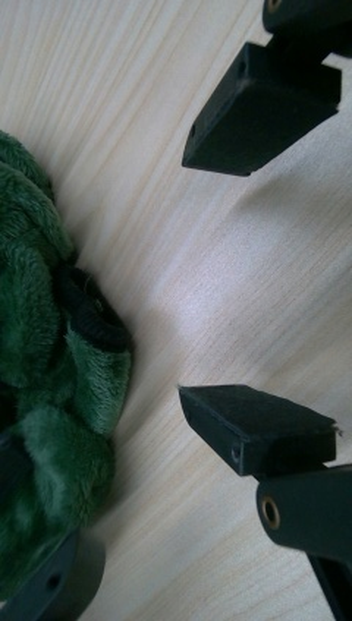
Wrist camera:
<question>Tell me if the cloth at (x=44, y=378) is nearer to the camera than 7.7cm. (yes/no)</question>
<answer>no</answer>
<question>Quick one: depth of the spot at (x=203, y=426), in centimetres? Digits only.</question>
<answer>7.3</answer>
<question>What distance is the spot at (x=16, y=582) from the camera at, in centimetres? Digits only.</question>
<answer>11.9</answer>
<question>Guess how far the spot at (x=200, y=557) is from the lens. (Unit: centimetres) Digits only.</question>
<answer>12.4</answer>
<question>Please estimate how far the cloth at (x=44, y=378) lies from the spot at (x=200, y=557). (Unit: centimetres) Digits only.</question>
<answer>9.4</answer>
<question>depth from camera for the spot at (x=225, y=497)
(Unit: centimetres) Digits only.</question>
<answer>11.9</answer>
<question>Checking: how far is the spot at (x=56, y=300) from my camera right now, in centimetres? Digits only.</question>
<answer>13.3</answer>
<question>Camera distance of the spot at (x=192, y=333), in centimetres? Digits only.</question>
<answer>12.6</answer>
